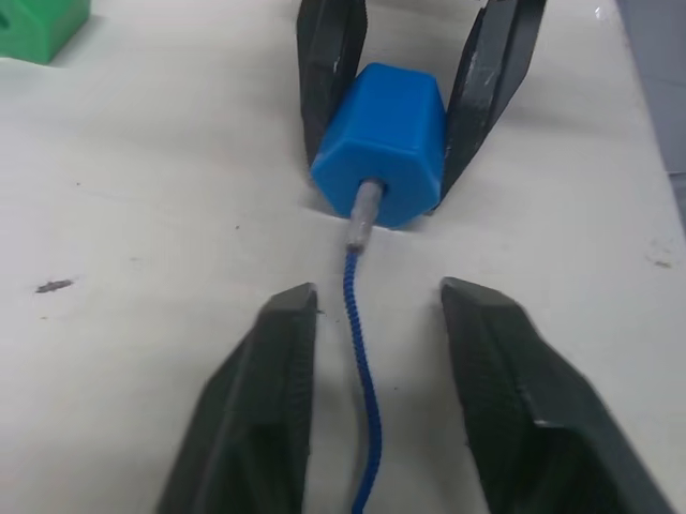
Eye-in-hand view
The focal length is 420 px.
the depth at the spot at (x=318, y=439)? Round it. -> about 9 centimetres
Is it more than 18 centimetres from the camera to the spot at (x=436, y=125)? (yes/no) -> no
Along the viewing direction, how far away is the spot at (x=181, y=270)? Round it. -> about 10 centimetres
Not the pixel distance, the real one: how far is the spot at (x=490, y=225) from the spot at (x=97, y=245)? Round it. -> about 10 centimetres
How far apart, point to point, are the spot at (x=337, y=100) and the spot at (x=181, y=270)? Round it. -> about 6 centimetres
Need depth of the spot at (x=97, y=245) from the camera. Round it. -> about 11 centimetres
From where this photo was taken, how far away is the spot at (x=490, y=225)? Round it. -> about 12 centimetres
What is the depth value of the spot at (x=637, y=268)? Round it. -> about 11 centimetres
